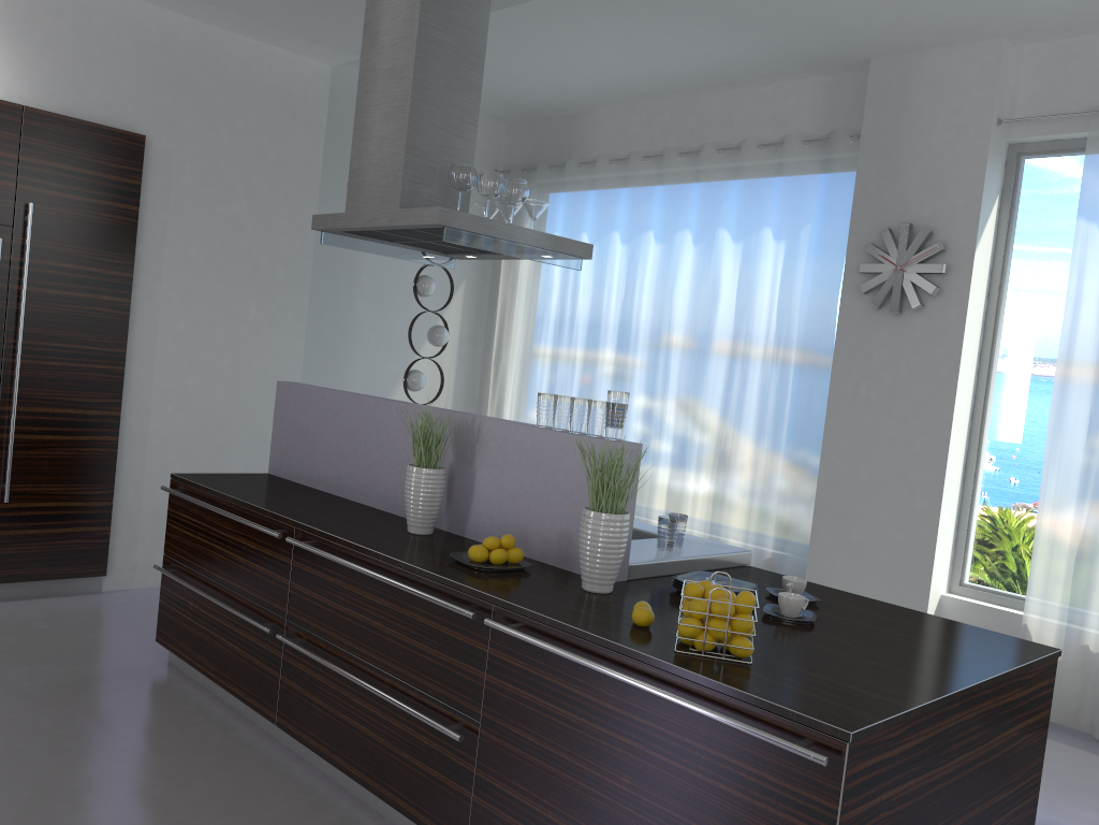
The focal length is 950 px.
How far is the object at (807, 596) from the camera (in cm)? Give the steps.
Edges: (766, 591), (818, 599)
Physical size ≈ 16.9 cm
Size in pixels = sqrt((818 - 766)^2 + (599 - 591)^2) = 53 px
Depth = focal length * physical size / size in pixels = 950 * 16.9 / 53 = 302.9 cm
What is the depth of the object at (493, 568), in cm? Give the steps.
Edges: (450, 556), (530, 566)
Physical size ≈ 26.2 cm
Size in pixels = sqrt((530 - 450)^2 + (566 - 556)^2) = 81 px
Depth = focal length * physical size / size in pixels = 950 * 26.2 / 81 = 307.3 cm
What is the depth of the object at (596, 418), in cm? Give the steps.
Edges: (597, 400), (595, 436)
Physical size ≈ 12.0 cm
Size in pixels = sqrt((597 - 595)^2 + (436 - 400)^2) = 36 px
Depth = focal length * physical size / size in pixels = 950 * 12.0 / 36 = 316.7 cm
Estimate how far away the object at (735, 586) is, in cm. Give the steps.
Edges: (671, 584), (758, 587)
Physical size ≈ 27.3 cm
Size in pixels = sqrt((758 - 671)^2 + (587 - 584)^2) = 87 px
Depth = focal length * physical size / size in pixels = 950 * 27.3 / 87 = 298.1 cm
